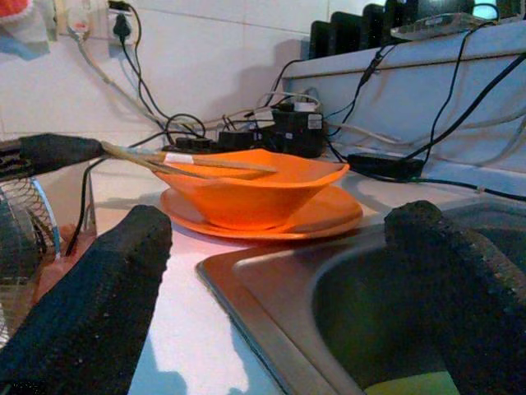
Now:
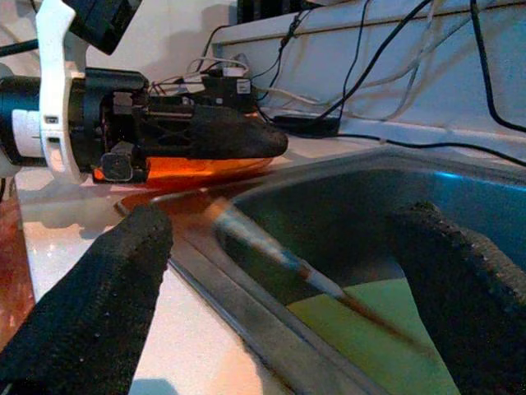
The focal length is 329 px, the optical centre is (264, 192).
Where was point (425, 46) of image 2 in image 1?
out of view
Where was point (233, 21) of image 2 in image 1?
[305, 56]
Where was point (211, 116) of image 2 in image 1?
moved
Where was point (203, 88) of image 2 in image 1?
[273, 123]
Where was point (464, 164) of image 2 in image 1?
out of view
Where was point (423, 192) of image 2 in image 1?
out of view
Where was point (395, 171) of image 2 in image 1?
[507, 232]
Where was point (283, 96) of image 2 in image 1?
[358, 133]
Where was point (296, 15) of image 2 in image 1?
[377, 50]
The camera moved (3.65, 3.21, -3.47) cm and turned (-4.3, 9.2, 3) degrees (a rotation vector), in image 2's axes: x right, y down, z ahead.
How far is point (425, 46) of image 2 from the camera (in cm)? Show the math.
Same point in image 1: out of view, so can't triangulate
Depth by eye ≈ 49.1 cm
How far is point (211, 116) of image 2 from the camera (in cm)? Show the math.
Same point in image 1: it moved, so can't triangulate
Depth by eye ≈ 18.0 cm
